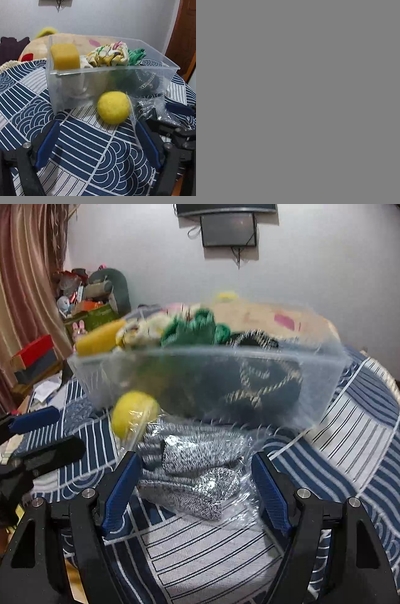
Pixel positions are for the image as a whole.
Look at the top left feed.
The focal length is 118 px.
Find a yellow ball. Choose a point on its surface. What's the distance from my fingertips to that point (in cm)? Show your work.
Where the fingertips would meet: pixel (97, 121), depth ≈ 13.1 cm
Yellow ball: pixel (113, 107), depth ≈ 15.5 cm
Ahead = object depth − fingertip depth = 15.5 − 13.1 = 2.4 cm
Right of the fingertips ≈ 2.1 cm
Down from the fingertips ≈ -1.3 cm
Distance = √(ahead² + right² + down²) = √(2.4² + 2.1² + (-1.3)²) = 3.4 cm
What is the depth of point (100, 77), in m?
0.15
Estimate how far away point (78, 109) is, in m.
0.19
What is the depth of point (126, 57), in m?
0.15
